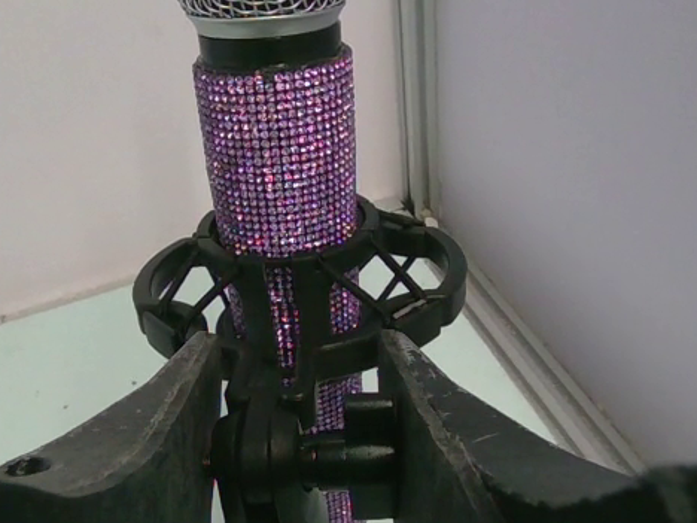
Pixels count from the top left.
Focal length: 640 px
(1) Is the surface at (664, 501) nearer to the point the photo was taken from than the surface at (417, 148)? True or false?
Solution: true
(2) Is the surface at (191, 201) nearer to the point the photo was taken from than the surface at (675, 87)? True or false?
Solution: false
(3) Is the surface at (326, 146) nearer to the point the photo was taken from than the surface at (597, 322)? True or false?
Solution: true
